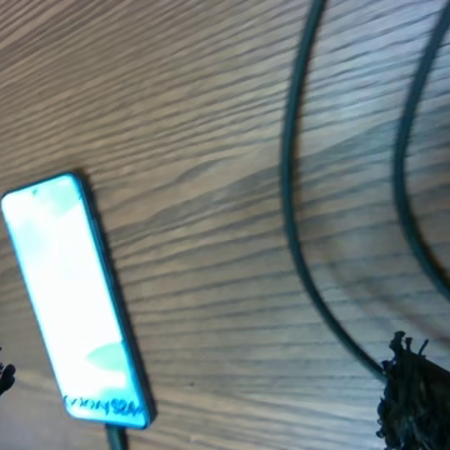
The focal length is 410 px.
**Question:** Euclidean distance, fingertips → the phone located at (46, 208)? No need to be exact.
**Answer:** 17 centimeters away.

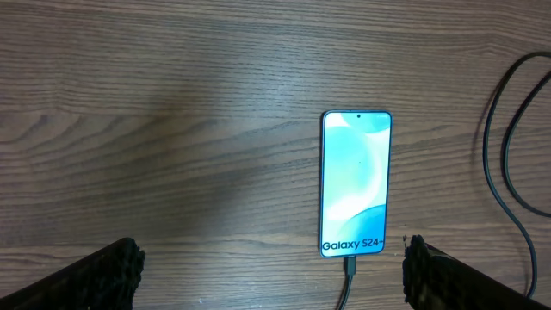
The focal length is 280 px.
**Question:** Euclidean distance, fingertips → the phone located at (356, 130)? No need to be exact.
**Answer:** 22 centimeters away.

